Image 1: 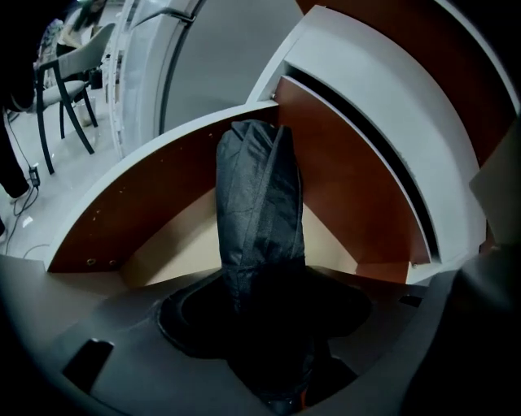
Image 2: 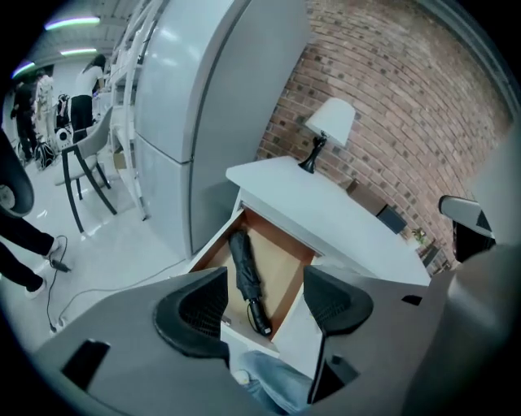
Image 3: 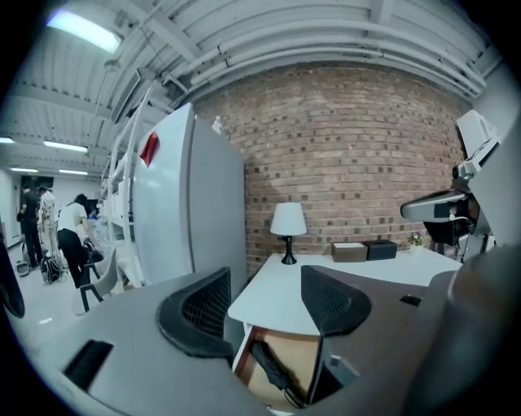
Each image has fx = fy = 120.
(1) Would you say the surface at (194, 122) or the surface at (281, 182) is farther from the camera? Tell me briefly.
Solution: Farther: the surface at (281, 182)
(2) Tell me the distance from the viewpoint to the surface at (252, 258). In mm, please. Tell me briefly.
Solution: Close to 931 millimeters.
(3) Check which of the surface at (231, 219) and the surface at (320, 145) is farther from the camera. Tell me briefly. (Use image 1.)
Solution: The surface at (320, 145) is more distant.
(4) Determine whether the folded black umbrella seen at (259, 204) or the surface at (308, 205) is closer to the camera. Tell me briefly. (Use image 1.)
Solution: Looks like the folded black umbrella seen at (259, 204).
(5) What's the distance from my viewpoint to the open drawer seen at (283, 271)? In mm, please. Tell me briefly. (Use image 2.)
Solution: Looks like 400 millimeters.
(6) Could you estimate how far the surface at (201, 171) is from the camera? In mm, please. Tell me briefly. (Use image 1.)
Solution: 124 millimeters.
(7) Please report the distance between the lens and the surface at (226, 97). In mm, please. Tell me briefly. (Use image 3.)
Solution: Looks like 1005 millimeters.
